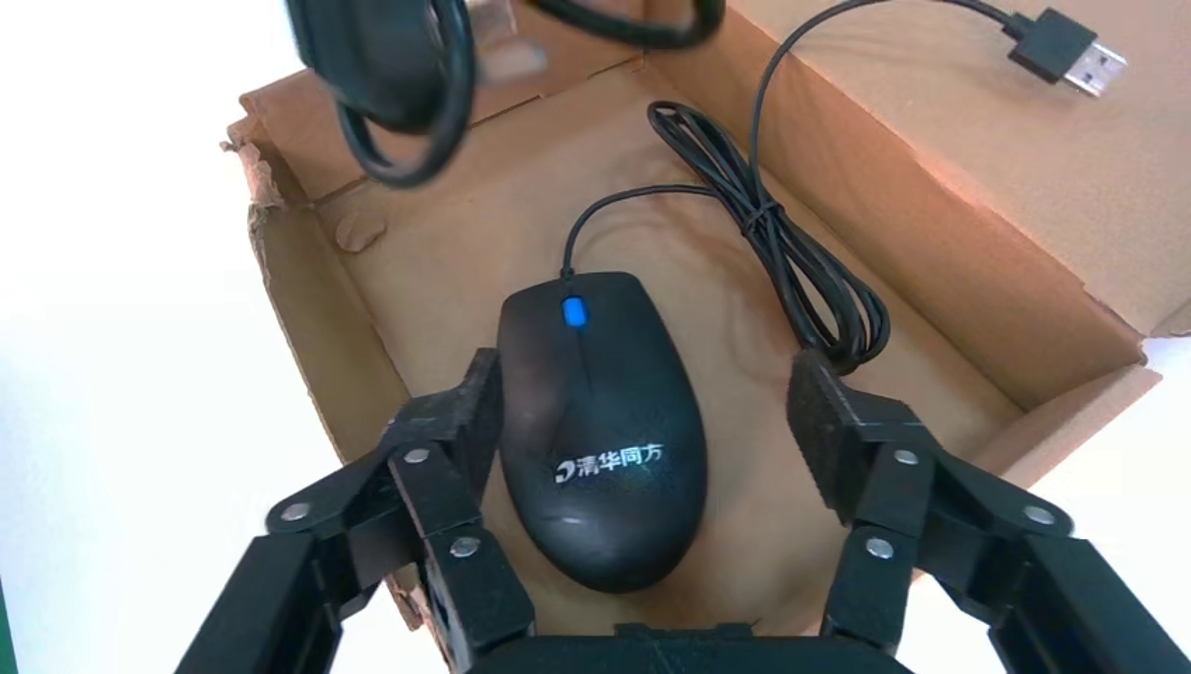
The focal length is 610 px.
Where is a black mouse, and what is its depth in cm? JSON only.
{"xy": [601, 441], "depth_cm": 17.5}
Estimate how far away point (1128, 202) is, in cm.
18.1
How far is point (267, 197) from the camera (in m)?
0.211
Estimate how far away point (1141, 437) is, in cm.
20.3
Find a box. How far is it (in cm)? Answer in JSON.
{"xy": [990, 190], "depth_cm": 18.6}
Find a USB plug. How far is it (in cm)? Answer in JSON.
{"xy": [1061, 52], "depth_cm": 19.9}
